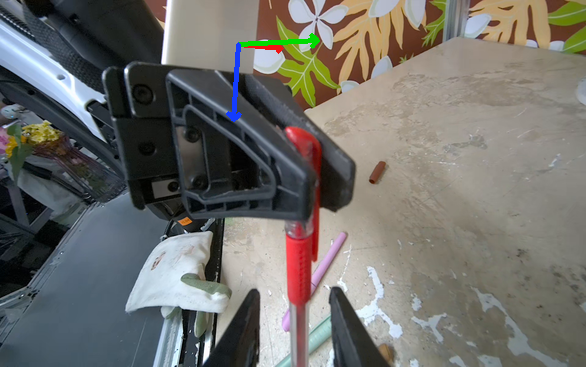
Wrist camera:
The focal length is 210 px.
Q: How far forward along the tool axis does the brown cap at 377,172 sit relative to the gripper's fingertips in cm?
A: 25.2 cm or so.
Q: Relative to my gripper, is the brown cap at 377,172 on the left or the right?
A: Right, judging by the image.
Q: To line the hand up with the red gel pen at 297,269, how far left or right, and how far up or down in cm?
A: Move the gripper 0.1 cm to the right and 3.0 cm up.
